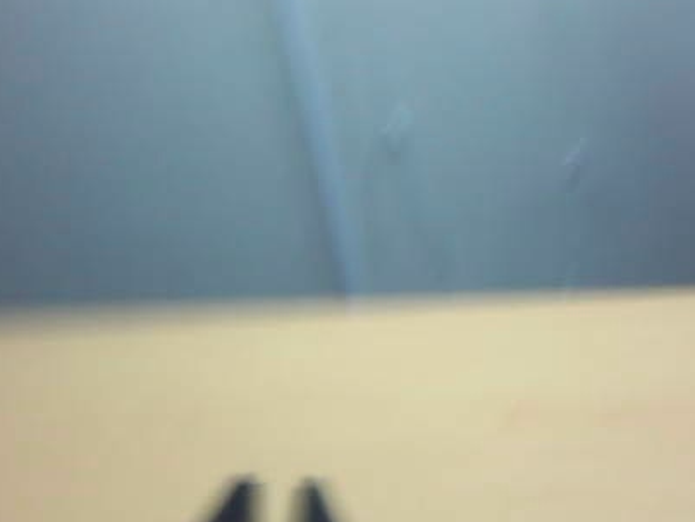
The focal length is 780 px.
Measured from the camera, the spot at [36, 180] is 2.03 m away.
Between the spot at [229, 35] and the spot at [190, 47], the distance is 0.10 m.
The spot at [620, 243] has a depth from the camera of 1.91 m.
Between the spot at [401, 431] and the spot at [190, 47], the object deeper in the scene is the spot at [190, 47].
The spot at [432, 283] lies at roughly 2.02 m from the camera.
The spot at [272, 469] sits 0.57 m from the camera.
Looking through the camera, the spot at [229, 35] is about 1.82 m away.
